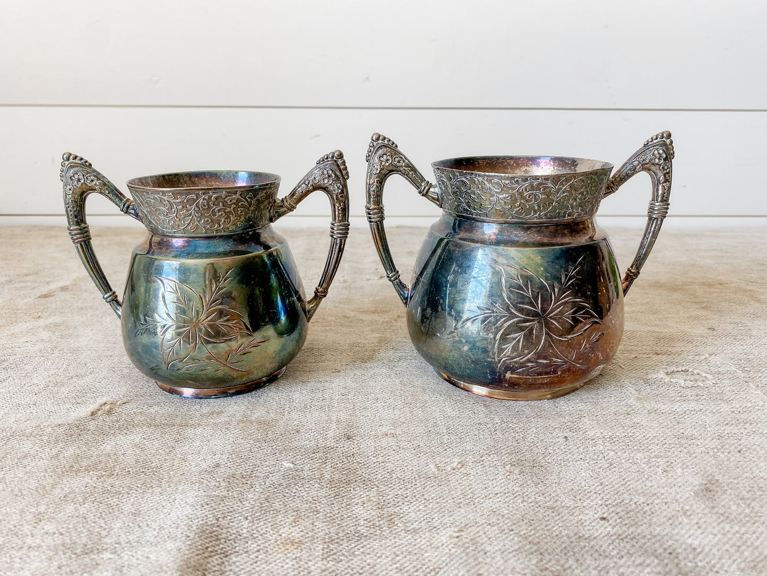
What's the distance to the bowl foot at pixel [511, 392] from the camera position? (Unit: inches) 16.1 in
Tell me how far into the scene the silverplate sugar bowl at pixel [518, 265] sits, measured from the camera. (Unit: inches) 14.8 in
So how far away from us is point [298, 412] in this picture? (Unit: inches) 15.9 in
